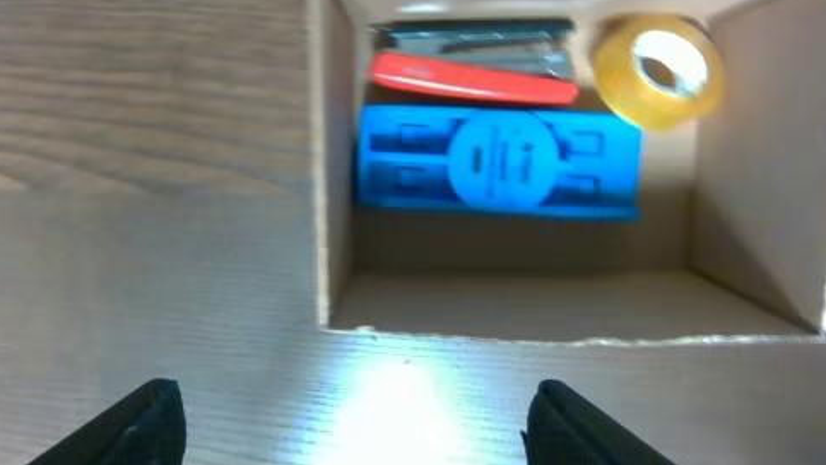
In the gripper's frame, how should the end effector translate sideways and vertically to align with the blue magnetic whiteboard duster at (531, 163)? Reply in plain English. The in-plane displacement from the gripper axis to the blue magnetic whiteboard duster at (531, 163) amounts to 8.9 cm right and 2.5 cm down.
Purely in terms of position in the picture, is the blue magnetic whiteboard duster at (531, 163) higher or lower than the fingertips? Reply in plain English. In the picture, the blue magnetic whiteboard duster at (531, 163) appears higher than the fingertips.
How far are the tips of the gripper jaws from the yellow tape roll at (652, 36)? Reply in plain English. The yellow tape roll at (652, 36) sits 24.6 cm from the gripper's fingertips.
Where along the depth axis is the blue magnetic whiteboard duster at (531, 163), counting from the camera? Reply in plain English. In this image, the depth of the blue magnetic whiteboard duster at (531, 163) is roughly 27.3 cm.
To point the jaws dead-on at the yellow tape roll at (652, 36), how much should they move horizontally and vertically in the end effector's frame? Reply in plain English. The in-plane displacement from the gripper axis to the yellow tape roll at (652, 36) amounts to 14.1 cm right and 3.3 cm up.
